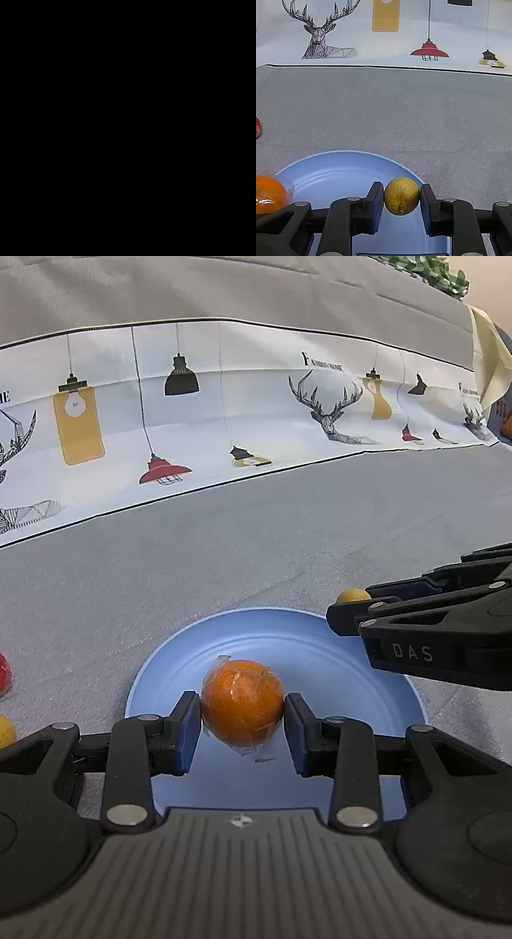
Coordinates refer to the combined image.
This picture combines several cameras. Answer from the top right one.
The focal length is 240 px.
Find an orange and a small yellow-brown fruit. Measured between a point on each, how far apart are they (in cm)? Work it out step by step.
Orange: pixel (264, 195), depth ~ 13.4 cm
Small yellow-brown fruit: pixel (401, 195), depth ~ 13.9 cm
Difference across the image ~ 9.0 cm
Depth difference = 13.9 - 13.4 = 0.5 cm
Distance = sqrt(difference across the image**2 + depth difference**2) = sqrt(9.0**2 + 0.5**2) = 9.0 cm
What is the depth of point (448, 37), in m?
0.50
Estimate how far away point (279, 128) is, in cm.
31.9
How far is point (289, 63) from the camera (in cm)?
44.7
